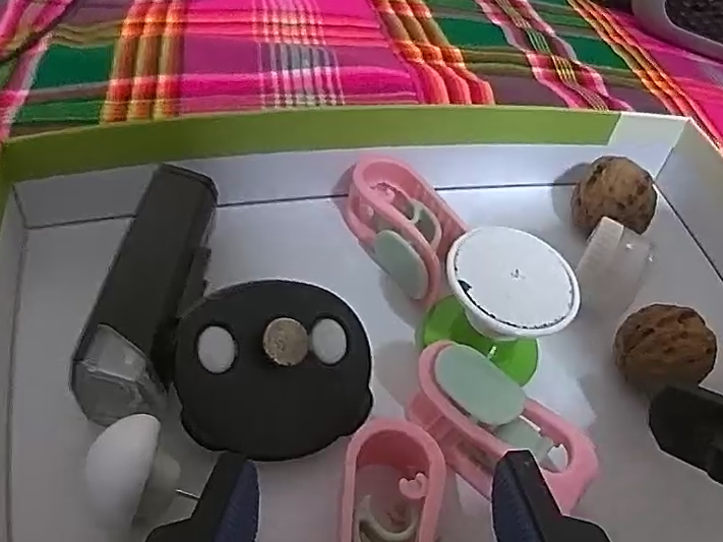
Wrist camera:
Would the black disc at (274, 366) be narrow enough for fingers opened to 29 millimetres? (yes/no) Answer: no
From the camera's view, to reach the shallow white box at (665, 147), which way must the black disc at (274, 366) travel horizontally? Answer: right
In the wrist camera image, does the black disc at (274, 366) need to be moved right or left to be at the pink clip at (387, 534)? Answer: right
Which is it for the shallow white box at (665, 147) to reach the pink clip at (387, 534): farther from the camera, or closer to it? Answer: closer
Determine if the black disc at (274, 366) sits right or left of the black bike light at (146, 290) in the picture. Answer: right
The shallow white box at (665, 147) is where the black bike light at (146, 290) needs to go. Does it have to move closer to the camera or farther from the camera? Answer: farther
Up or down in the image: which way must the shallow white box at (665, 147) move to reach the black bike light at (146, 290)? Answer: down
